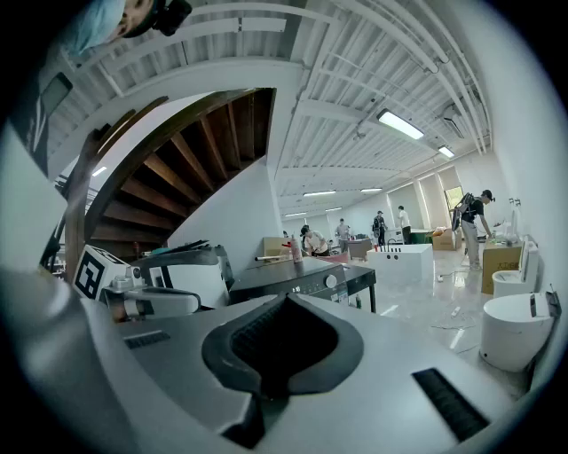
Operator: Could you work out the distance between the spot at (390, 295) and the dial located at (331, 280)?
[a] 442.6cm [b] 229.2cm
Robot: [b] 229.2cm
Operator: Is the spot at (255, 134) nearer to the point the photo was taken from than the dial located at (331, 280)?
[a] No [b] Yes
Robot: [a] No
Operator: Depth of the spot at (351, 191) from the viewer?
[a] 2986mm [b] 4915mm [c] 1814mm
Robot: [b] 4915mm
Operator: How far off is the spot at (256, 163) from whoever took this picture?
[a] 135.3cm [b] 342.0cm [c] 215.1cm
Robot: [c] 215.1cm
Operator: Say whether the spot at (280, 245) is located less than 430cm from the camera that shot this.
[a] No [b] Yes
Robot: [b] Yes
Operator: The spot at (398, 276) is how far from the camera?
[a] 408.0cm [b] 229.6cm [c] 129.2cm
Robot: [b] 229.6cm
